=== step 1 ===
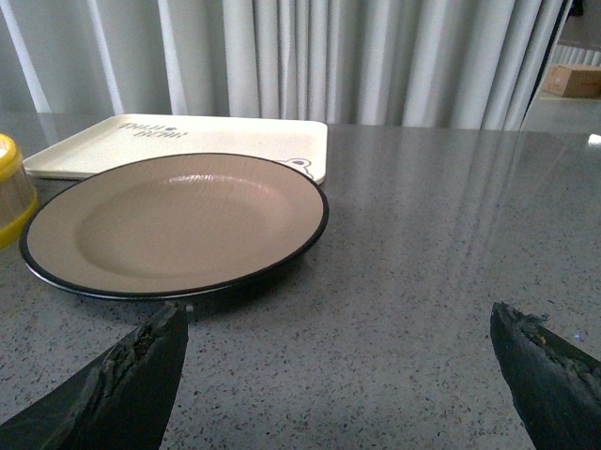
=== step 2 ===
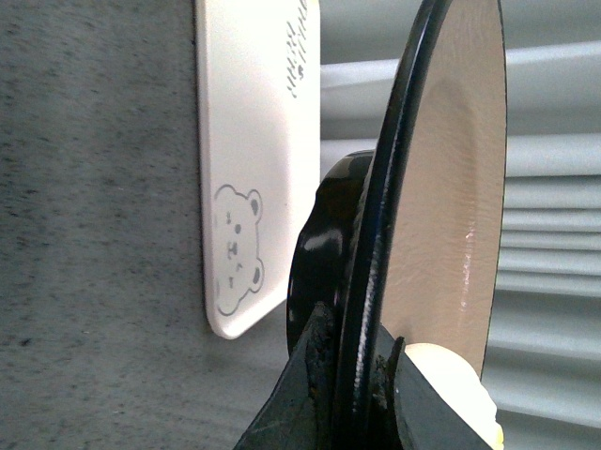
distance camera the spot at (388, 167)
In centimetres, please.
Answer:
The camera is 6.8 cm from the spot at (388, 167).
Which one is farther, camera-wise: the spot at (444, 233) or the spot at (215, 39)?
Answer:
I'd go with the spot at (215, 39).
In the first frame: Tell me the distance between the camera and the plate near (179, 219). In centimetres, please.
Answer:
The depth is 33.3 cm.
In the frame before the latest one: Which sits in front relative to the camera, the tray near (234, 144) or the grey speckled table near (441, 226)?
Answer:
The grey speckled table is nearer the lens.
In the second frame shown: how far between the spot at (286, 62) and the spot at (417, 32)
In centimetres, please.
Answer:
Around 39.8 cm, point to point.
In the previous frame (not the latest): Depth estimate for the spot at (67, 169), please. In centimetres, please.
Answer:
45.8 cm or so.
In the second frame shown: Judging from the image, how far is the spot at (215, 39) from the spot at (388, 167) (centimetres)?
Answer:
About 26.8 cm.
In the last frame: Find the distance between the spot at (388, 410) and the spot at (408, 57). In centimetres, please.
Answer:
About 6.6 cm.
